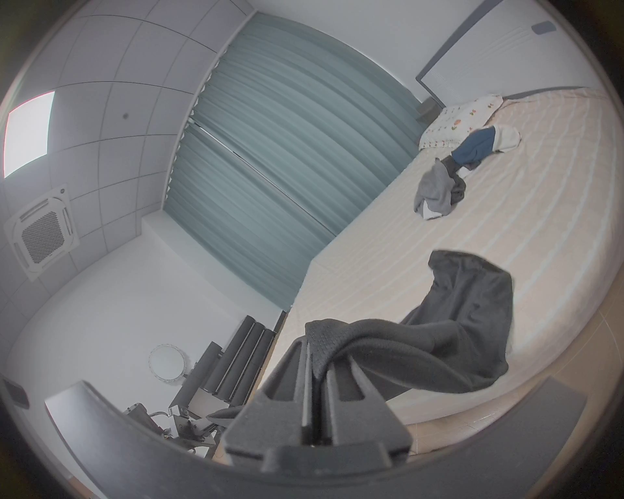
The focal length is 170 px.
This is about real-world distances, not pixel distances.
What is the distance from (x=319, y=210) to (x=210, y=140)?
1.668 meters

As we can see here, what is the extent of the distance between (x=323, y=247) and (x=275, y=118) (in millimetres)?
1582

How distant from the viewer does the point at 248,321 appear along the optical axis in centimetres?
232.6

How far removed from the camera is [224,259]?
2575mm

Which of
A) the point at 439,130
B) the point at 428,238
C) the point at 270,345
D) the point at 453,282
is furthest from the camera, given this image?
the point at 270,345

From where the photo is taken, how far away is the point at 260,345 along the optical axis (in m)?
2.192

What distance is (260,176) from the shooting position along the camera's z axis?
1817 millimetres

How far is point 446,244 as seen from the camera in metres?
0.425

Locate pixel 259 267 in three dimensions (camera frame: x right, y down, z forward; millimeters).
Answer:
(-788, 264, 2472)

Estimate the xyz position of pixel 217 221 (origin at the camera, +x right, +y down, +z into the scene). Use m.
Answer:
(-1.377, -0.410, 2.249)

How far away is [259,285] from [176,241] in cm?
154.4

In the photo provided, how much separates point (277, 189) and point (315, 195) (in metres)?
0.457

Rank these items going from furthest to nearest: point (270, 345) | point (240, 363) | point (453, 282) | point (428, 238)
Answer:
point (270, 345)
point (240, 363)
point (428, 238)
point (453, 282)

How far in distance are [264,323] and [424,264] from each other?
255.4cm

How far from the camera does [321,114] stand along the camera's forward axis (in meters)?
1.390

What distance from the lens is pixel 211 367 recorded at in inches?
62.75

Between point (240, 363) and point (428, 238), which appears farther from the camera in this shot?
point (240, 363)

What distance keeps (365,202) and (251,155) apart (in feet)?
4.572

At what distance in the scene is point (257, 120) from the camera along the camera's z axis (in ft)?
4.954

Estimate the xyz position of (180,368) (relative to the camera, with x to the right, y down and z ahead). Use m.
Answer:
(-1.686, 1.529, 1.523)

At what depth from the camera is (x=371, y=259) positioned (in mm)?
779

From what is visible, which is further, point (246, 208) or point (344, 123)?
point (246, 208)

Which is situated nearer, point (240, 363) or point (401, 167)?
point (401, 167)
